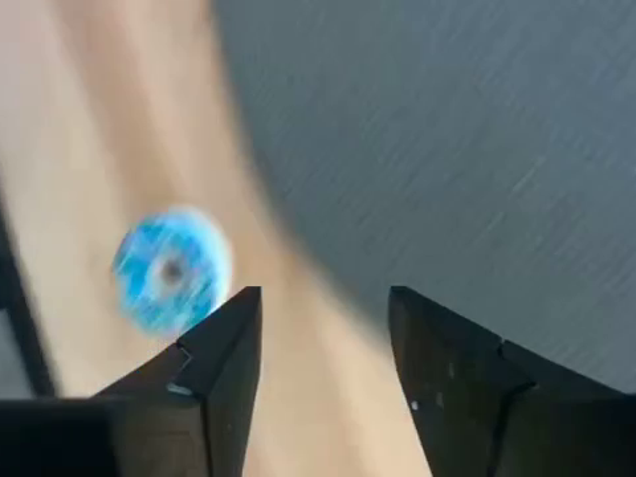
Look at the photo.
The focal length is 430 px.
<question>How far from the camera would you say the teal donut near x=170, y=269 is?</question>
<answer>18 cm</answer>
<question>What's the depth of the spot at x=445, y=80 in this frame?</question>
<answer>15 cm</answer>
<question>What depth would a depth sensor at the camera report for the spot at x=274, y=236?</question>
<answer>17 cm</answer>
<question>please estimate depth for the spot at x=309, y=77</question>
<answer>16 cm</answer>
